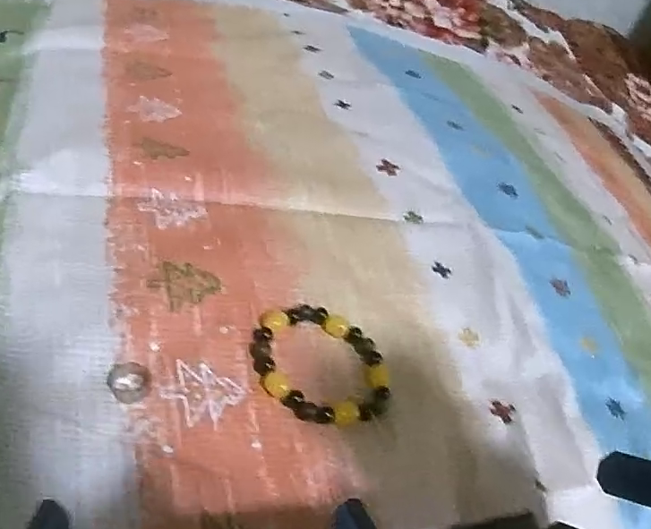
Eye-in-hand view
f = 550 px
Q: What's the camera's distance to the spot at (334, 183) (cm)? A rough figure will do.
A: 43 cm
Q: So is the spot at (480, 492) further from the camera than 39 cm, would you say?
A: nope
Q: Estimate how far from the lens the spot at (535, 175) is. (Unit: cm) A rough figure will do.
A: 60 cm
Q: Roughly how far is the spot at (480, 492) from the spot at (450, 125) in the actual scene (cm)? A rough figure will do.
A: 43 cm
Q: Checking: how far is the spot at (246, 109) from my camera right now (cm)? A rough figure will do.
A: 47 cm
